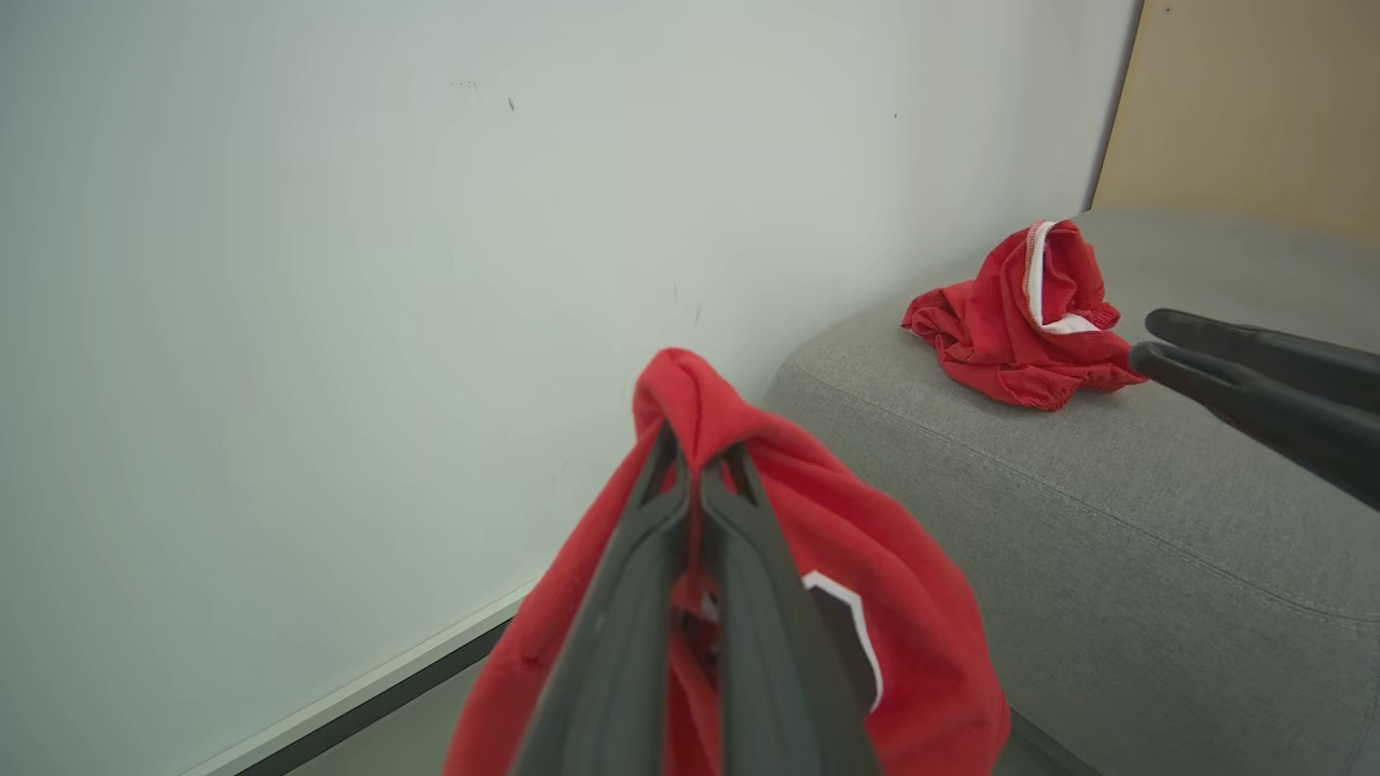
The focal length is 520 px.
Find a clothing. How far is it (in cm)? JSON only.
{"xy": [1013, 324], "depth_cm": 42.3}
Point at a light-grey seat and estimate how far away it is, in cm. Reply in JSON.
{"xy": [1167, 558], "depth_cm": 34.4}
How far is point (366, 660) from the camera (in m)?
0.534
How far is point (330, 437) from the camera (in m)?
0.436
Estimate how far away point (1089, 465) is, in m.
0.392
